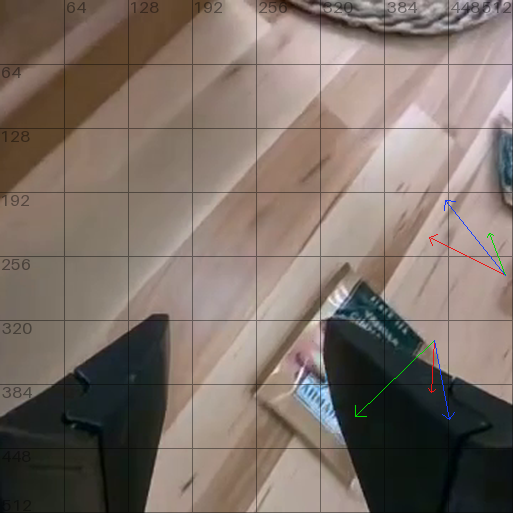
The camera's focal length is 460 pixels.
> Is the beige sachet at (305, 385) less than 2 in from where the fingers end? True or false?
False
